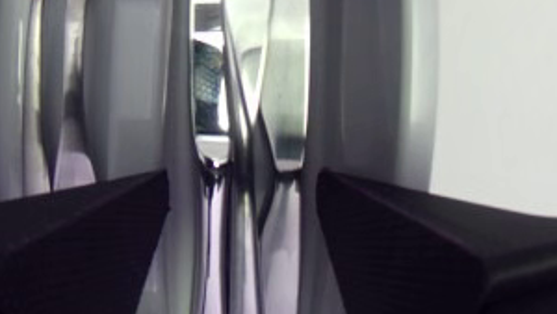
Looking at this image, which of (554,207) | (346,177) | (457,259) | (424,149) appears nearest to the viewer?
(457,259)

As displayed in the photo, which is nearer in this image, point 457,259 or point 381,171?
point 457,259

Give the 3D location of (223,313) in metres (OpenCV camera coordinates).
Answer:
(-0.017, 0.053, 0.135)

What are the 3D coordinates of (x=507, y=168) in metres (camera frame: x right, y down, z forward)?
(0.088, 0.008, 0.147)

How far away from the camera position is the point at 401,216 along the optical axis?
7.8 centimetres

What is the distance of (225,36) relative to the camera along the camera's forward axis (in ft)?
0.389

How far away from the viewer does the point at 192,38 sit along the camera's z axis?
4.58 inches

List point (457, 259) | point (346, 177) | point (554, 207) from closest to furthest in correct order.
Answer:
point (457, 259)
point (346, 177)
point (554, 207)

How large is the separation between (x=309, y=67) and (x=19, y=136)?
9.9 cm

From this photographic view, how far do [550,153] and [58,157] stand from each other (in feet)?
0.603

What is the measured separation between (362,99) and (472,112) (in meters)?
0.062

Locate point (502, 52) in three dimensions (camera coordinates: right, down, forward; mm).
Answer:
(84, -35, 139)

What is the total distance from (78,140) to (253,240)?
6.4cm

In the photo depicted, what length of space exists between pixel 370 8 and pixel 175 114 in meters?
0.064

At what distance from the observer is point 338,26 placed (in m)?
0.116

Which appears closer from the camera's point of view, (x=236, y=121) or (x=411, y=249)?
(x=411, y=249)

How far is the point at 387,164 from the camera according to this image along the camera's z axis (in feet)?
0.308

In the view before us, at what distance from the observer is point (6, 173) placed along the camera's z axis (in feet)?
0.406

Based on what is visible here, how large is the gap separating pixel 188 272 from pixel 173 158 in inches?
1.55

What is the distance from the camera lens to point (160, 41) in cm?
10.6

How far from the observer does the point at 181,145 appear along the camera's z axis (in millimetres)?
124

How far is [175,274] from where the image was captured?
13.4 cm

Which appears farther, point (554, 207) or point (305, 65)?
point (554, 207)
